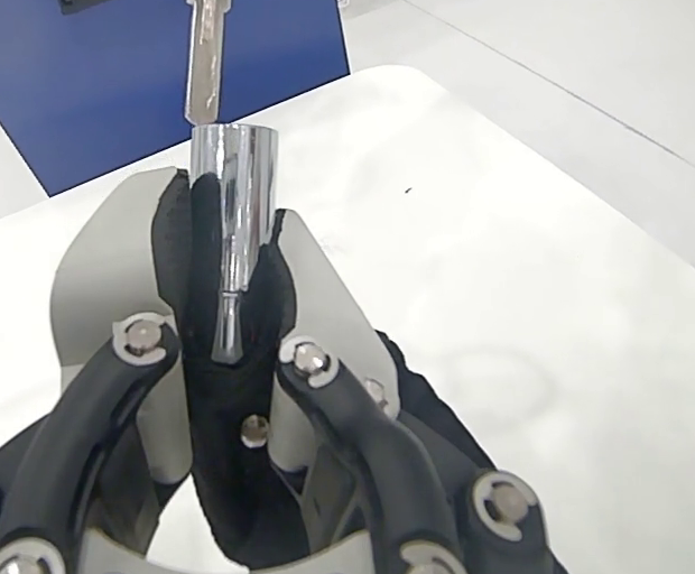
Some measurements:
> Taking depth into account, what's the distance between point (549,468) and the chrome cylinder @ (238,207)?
That's roughly 24.3 cm.
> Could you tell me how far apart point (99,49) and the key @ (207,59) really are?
Around 49.2 cm.
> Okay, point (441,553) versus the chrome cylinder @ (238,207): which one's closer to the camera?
Looks like point (441,553).
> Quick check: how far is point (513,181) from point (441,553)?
39.8 cm or so.
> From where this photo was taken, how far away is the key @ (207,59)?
It's roughly 11.7 cm from the lens.
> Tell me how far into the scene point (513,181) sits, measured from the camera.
It's 43.3 cm away.
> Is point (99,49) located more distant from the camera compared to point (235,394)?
yes
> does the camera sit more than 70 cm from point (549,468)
no
